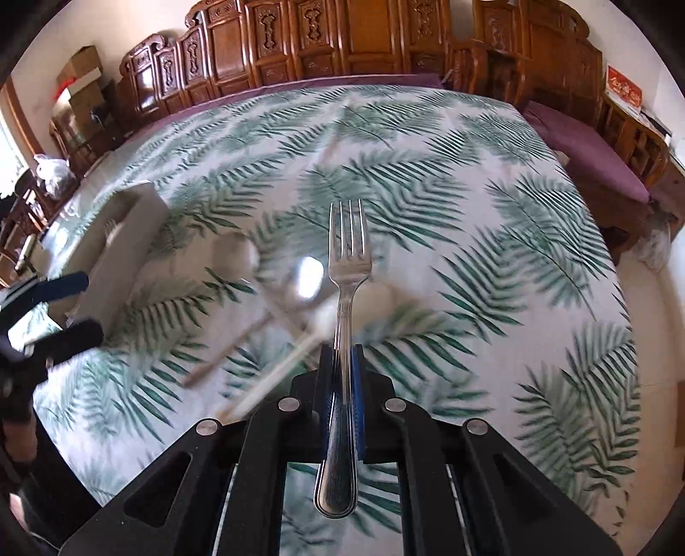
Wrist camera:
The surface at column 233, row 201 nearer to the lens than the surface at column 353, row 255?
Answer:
Nope
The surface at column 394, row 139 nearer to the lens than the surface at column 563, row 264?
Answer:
Nope
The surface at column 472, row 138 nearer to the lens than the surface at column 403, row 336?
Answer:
Nope
